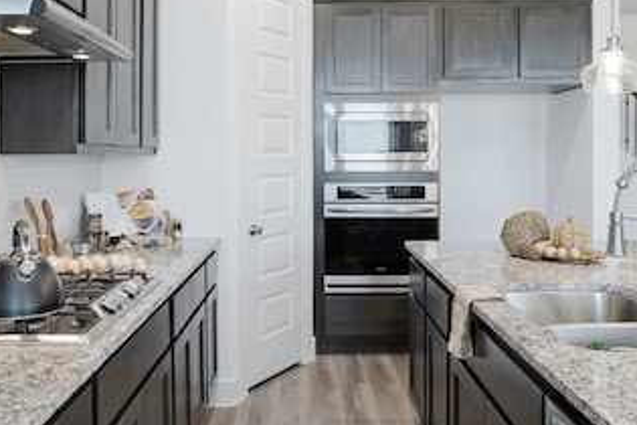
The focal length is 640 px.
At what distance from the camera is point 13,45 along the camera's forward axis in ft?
6.62

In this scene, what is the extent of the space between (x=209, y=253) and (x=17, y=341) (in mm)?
1652

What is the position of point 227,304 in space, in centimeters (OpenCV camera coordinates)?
(-52, 52, 369)

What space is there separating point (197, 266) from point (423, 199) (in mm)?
2056

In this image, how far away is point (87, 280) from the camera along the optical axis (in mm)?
2342

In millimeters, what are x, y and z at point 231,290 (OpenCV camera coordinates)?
(-501, 438, 3688)

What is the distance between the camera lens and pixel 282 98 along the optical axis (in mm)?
3990

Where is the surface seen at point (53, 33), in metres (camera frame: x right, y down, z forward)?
(-0.78, -0.52, 1.81)

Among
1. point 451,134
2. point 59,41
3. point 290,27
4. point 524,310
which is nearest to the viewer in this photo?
point 59,41

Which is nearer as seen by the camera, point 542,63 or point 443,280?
point 443,280

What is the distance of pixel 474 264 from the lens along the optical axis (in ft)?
9.30

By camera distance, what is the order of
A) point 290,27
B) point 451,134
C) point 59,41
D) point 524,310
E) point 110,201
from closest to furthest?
point 59,41
point 524,310
point 110,201
point 290,27
point 451,134

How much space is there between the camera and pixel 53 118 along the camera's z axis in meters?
2.39

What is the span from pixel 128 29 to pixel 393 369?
8.79ft

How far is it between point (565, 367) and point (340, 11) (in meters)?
3.42

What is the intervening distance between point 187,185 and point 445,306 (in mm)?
1758

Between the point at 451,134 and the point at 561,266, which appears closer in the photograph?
the point at 561,266

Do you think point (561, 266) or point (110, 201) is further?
point (110, 201)

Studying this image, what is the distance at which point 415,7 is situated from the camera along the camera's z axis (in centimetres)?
440

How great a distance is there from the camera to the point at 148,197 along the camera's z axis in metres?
3.46

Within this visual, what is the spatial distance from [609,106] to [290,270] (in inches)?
97.7

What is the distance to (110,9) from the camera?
2.61 meters

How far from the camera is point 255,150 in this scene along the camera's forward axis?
149 inches
